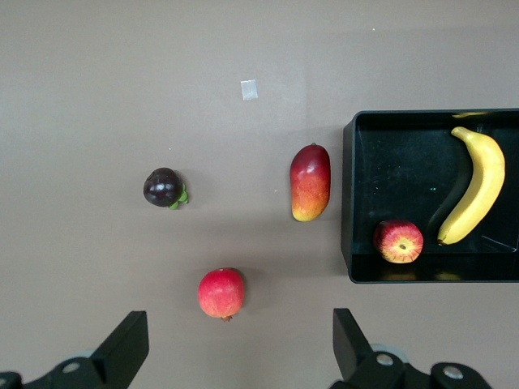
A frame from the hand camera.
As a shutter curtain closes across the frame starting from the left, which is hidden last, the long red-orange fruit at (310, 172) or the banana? the banana
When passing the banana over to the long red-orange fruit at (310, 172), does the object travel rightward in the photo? no
